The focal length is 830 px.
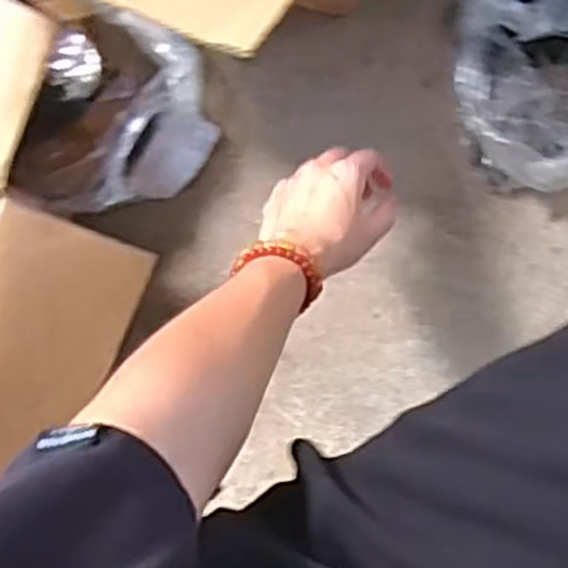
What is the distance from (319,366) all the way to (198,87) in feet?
0.919

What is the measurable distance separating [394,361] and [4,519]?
0.533 meters

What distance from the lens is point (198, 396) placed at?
15.56 inches

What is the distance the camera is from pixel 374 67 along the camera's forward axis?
76.2cm

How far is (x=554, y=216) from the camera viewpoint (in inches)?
28.34

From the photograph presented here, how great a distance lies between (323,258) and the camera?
0.558 m

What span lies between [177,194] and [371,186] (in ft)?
0.690

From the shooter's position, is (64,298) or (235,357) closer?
(235,357)

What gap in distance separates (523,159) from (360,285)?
188 mm

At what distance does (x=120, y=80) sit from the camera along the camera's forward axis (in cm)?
72.3

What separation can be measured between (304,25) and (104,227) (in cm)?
26.4

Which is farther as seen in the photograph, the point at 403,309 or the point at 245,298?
the point at 403,309

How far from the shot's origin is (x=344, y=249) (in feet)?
1.901

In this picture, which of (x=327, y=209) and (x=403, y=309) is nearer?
(x=327, y=209)

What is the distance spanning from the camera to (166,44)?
78.0 cm

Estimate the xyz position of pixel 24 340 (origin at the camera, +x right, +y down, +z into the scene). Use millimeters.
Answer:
(-211, 47, 708)

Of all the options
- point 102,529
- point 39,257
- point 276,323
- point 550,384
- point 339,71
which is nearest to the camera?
point 102,529

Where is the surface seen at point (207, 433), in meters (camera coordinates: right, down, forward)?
(-0.036, 0.071, 0.401)

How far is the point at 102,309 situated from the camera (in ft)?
2.390

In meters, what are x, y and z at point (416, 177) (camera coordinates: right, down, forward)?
(0.122, -0.098, 0.751)

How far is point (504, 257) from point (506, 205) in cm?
4.9

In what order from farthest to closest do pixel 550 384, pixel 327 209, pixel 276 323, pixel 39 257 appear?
pixel 39 257 > pixel 327 209 > pixel 276 323 > pixel 550 384

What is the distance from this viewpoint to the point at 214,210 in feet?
2.559
